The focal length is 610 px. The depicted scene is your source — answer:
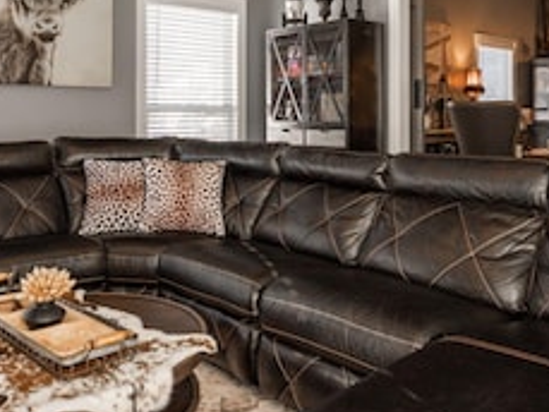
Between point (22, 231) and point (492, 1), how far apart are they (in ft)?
17.7

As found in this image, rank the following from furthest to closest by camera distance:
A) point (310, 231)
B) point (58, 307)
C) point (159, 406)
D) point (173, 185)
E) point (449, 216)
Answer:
point (173, 185) > point (310, 231) > point (449, 216) > point (58, 307) > point (159, 406)

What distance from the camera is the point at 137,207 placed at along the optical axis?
11.9 ft

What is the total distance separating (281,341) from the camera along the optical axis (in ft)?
8.23

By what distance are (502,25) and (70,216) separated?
17.1 ft

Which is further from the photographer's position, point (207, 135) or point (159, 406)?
point (207, 135)

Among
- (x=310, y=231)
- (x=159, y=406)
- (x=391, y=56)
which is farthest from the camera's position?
(x=391, y=56)

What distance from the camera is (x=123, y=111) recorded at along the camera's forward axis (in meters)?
4.82

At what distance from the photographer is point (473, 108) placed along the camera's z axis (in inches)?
164

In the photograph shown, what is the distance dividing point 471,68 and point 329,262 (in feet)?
13.9

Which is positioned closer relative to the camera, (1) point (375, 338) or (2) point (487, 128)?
(1) point (375, 338)

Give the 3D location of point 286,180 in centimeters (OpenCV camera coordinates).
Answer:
(7, -16, 336)

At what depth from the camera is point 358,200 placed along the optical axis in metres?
2.93

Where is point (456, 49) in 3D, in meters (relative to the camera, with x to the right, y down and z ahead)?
(1.91, -1.66, 6.09)

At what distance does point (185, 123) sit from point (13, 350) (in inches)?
138

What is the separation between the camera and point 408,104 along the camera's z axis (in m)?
4.42

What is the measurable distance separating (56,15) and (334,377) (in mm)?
3366

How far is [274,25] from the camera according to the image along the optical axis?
547 cm

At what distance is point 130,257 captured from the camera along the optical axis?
3.20m

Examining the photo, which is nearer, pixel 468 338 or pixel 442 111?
pixel 468 338

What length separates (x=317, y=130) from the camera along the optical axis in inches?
188

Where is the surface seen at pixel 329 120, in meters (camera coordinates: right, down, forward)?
(0.43, -0.68, 4.58)

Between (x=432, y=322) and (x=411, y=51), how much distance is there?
2.86 meters
